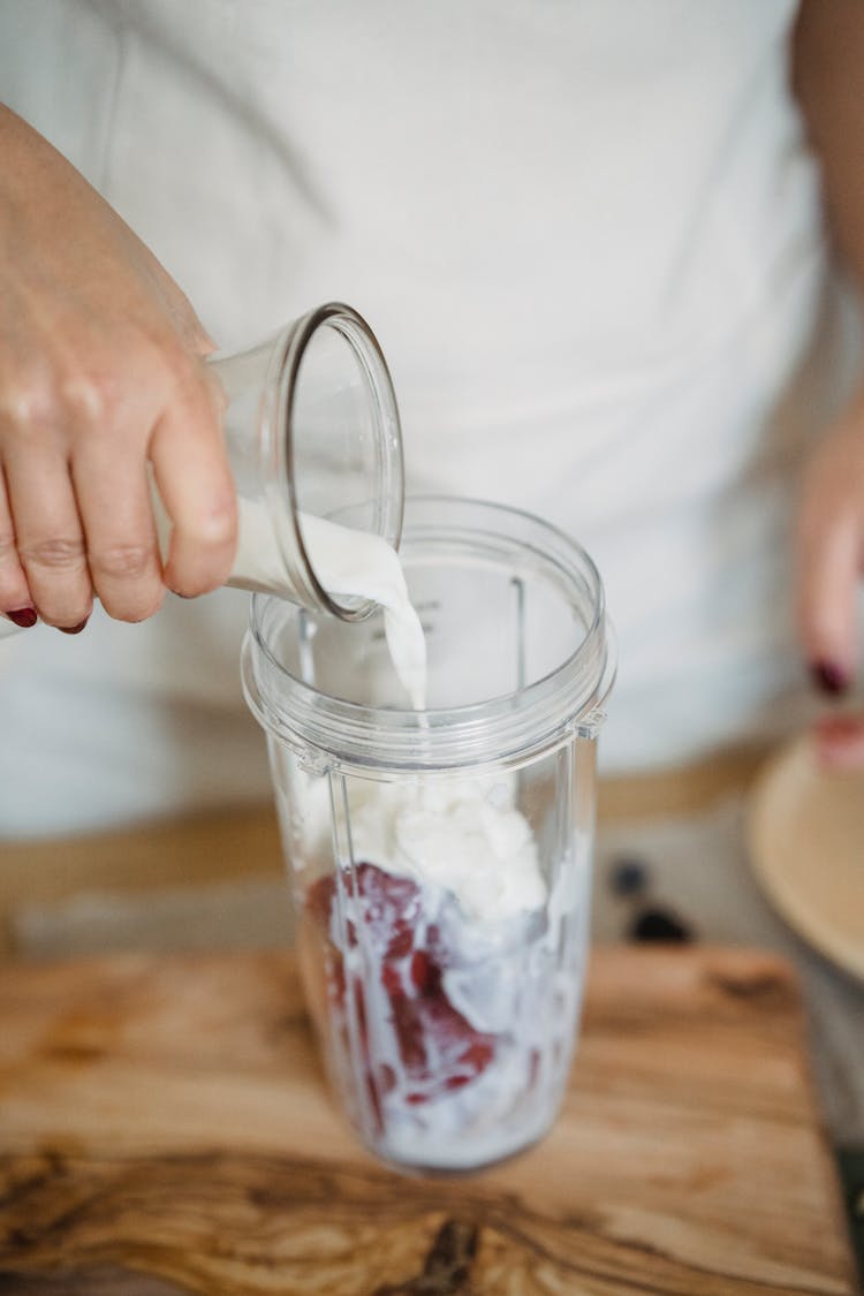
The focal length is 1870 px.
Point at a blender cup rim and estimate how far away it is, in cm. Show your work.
Location: (446, 724)
Edges: (262, 724), (612, 635)
Size in pixels = √((612 - 262)² + (724 - 635)²) = 361 px
Actual size ≈ 9.8 cm
Depth = focal length × actual size / size in pixels = 1870 × 9.8 / 361 = 50.8 cm
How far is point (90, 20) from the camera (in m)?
0.576
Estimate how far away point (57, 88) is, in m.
0.593
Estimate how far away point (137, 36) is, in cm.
56.9
